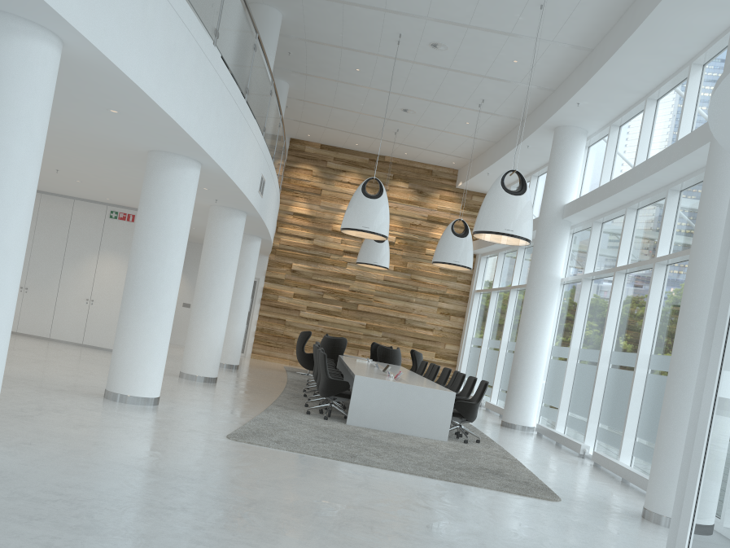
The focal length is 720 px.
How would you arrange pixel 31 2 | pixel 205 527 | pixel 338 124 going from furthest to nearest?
pixel 338 124
pixel 31 2
pixel 205 527

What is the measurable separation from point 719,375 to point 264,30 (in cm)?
1025

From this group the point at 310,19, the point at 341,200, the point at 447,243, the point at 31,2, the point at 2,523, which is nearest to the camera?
the point at 2,523

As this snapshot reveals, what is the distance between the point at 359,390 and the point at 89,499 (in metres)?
6.06

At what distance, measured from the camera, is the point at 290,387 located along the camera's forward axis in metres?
14.2

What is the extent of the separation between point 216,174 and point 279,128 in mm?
4566

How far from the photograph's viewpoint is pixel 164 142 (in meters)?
8.39

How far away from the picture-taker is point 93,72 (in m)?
6.19

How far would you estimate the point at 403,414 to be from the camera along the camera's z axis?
10.4 m

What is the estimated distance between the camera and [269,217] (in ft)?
48.8

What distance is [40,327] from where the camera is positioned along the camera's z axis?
1527 cm

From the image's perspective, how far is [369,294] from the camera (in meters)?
21.7

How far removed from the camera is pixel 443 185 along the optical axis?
22.0 metres

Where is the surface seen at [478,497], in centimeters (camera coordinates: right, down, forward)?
(109, 215, 678)

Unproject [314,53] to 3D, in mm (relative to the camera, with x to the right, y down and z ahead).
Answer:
(-1014, -4407, 14907)

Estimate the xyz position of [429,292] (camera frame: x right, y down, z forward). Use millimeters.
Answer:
(1939, 573, 21812)

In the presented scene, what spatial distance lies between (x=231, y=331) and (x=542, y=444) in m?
7.52

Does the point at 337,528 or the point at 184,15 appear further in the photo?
the point at 184,15

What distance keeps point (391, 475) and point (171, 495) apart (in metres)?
2.74

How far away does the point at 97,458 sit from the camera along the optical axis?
5660mm

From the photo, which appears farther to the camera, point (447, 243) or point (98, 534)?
point (447, 243)

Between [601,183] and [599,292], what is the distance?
217 centimetres

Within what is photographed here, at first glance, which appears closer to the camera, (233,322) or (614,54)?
(614,54)
